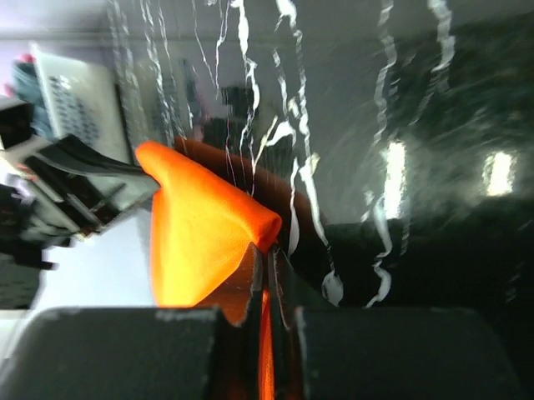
The horizontal offset in the image from the tool tip to the orange fabric at (206, 221) is 3.3 cm left.
The orange fabric at (206, 221) lies ahead of the gripper tips, along the gripper axis, by 2.7 cm.
